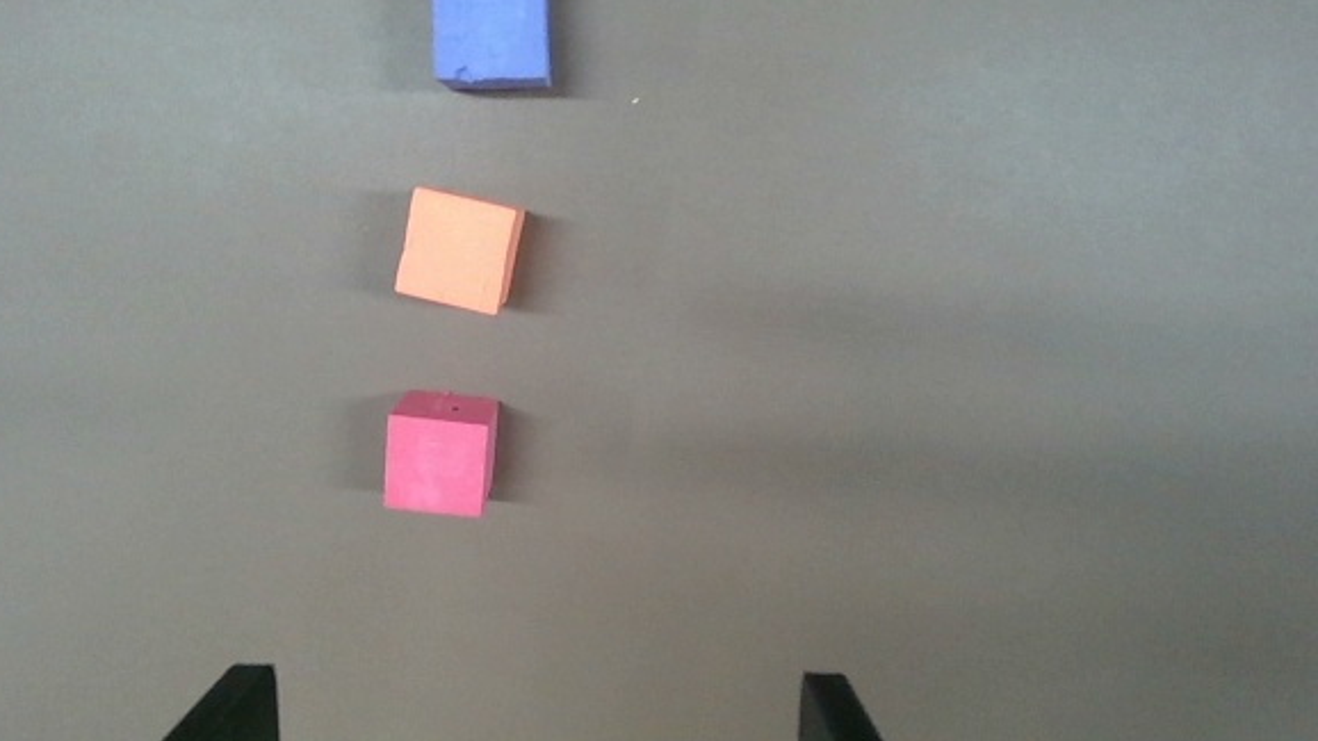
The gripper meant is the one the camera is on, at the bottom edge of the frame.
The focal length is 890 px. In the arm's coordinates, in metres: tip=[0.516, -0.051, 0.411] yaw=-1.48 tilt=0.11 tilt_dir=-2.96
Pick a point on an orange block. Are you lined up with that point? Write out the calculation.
Orange block: pixel (459, 254)
Where the gripper would land: (573, 360)
Offset right in the image: about -0.062 m
Offset up in the image: about 0.072 m
Image right, in the arm's axes = (cos(yaw), sin(yaw)) = (cos(-1.48), sin(-1.48)) = (0.091, -0.996)
Image up, in the arm's axes = (-sin(yaw), cos(yaw)) = (0.996, 0.091)
Move = offset right * image right + offset up * image up = -0.062 * (0.091, -0.996) + 0.072 * (0.996, 0.091) = (0.066, 0.068) m
Target = tip + move = (0.516, -0.051) + (0.066, 0.068) = (0.582, 0.017) m
Distance to move = sqrt(0.066^2 + 0.068^2) = 0.095 m
Lined up (within 0.02 m)? 0.095 >= 0.02, so no
